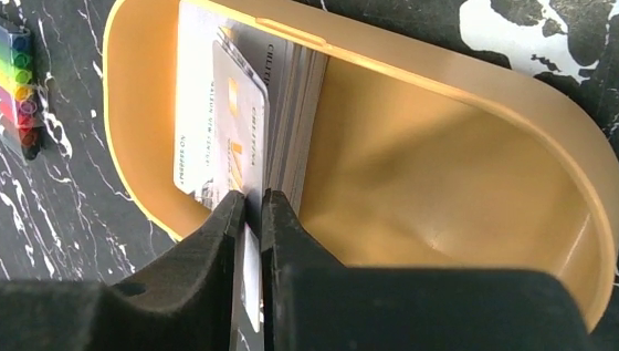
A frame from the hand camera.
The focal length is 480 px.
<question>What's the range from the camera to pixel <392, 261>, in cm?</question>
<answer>That's 18.2 centimetres.</answer>
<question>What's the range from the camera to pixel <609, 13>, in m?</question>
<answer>Maybe 0.124 metres.</answer>
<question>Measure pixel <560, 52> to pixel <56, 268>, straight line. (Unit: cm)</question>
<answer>43.4 centimetres</answer>
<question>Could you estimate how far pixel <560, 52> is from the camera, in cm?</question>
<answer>Looks like 13.3 centimetres.</answer>
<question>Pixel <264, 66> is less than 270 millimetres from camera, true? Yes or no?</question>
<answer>Yes.</answer>
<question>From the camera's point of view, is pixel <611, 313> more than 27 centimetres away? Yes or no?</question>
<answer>No.</answer>
